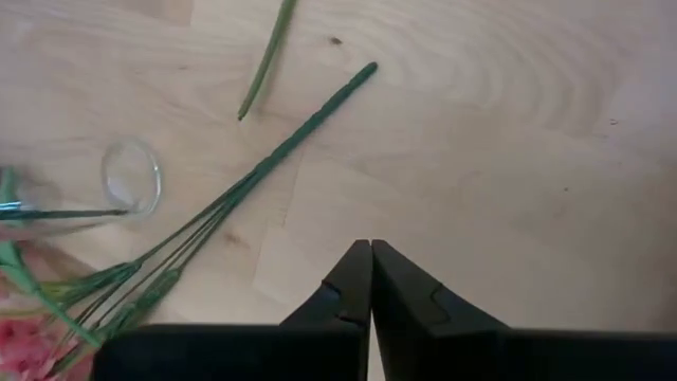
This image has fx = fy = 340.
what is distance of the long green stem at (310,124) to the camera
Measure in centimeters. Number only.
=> 18.3
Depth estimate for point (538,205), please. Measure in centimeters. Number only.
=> 15.4
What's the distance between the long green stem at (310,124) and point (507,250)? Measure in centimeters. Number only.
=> 11.7
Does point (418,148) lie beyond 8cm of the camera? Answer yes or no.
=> yes
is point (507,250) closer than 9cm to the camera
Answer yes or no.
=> no
